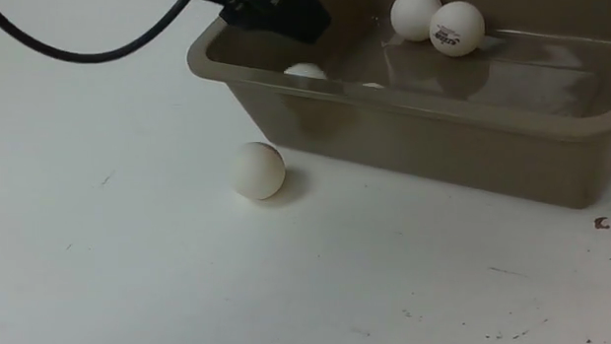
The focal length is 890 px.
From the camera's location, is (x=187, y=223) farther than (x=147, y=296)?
Yes

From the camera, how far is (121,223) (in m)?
0.648

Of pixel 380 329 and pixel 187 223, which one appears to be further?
pixel 187 223

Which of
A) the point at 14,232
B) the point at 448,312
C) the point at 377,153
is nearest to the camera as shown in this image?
the point at 448,312

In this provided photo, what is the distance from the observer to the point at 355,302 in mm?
543

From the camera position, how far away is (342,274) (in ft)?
1.844

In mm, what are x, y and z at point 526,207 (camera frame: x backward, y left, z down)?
(-570, -137, 23)

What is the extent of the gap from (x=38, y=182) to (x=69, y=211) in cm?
5.6

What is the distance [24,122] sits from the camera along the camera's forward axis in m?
0.782

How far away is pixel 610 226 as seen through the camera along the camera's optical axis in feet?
1.785

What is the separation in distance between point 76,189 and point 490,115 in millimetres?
341

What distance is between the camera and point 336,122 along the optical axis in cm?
59.8

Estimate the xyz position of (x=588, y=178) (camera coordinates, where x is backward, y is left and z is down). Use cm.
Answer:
(-52.8, -16.1, 0.4)

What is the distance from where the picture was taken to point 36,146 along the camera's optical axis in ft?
2.463

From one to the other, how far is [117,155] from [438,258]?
289 millimetres

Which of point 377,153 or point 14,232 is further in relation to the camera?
point 14,232

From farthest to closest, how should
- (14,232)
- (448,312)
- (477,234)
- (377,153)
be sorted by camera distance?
(14,232) → (377,153) → (477,234) → (448,312)

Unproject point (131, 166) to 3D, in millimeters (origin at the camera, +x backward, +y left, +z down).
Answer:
(-697, 137, -5)

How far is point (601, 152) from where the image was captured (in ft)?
1.648

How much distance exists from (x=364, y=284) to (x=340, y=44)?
0.265 metres

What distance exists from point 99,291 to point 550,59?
0.367 metres

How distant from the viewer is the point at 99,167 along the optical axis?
707 mm

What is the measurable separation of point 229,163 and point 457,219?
0.185 metres
